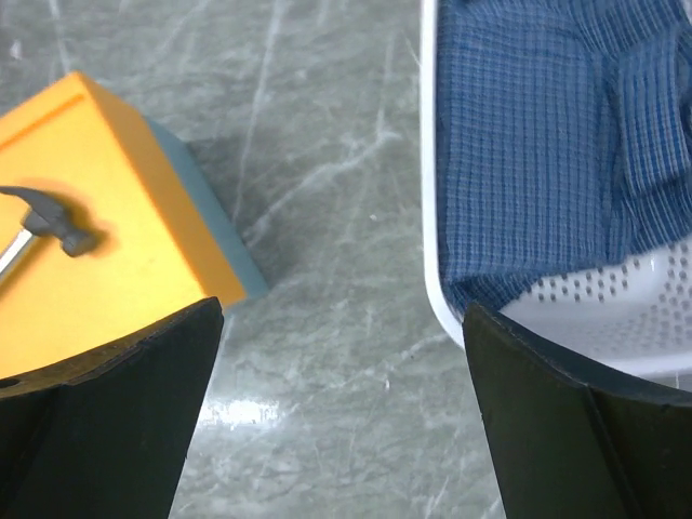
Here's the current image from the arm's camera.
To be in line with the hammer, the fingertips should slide 16.8 cm to the left.
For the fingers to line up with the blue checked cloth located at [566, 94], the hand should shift 17.6 cm to the right.
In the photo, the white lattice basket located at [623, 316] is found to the right of the gripper.
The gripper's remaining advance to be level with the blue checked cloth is 24.2 cm.
